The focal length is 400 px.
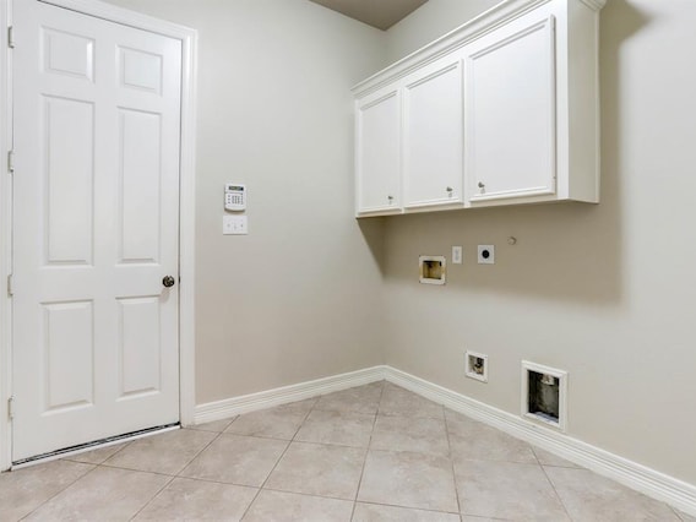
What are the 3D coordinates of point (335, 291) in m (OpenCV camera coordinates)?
(-0.10, 0.22, 2.97)

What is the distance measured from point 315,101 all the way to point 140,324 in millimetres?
1867

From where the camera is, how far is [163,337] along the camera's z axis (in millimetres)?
2283

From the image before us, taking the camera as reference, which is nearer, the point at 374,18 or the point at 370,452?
the point at 370,452

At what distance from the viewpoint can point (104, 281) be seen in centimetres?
210

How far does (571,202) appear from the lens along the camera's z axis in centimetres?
202

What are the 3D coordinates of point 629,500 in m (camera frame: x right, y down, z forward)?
(1.19, 1.01, 1.70)

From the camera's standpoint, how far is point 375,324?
3206mm

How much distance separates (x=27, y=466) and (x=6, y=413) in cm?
27

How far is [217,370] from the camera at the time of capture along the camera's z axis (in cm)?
247

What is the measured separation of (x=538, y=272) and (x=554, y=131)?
0.75m

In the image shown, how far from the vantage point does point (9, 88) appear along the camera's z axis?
6.06 feet

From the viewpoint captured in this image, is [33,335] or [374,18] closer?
[33,335]

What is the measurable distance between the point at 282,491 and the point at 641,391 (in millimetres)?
1642

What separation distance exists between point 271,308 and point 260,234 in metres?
0.50

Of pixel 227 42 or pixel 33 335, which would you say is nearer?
pixel 33 335

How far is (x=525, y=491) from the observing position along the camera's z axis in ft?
5.71

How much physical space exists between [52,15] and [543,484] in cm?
322

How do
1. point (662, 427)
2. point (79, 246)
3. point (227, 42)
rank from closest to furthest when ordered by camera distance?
point (662, 427) → point (79, 246) → point (227, 42)

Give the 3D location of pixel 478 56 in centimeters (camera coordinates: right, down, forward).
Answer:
(69, -109, 213)

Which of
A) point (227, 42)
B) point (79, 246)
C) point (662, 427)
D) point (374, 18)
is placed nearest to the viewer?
point (662, 427)

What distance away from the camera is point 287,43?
2688mm

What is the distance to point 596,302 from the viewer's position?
1.94 meters
